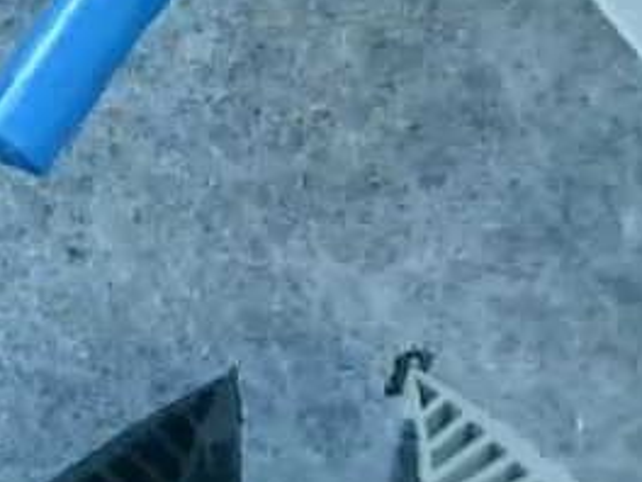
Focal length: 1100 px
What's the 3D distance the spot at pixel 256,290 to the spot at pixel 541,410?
3.8 cm or so.
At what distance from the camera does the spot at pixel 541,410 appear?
The depth is 13.7 cm.
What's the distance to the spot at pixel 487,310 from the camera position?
About 13.9 cm from the camera.
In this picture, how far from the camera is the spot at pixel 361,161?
I'd estimate 14.2 cm.
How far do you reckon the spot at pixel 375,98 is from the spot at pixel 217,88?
I get 2.1 cm.
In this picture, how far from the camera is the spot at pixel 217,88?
Estimated at 14.4 cm.
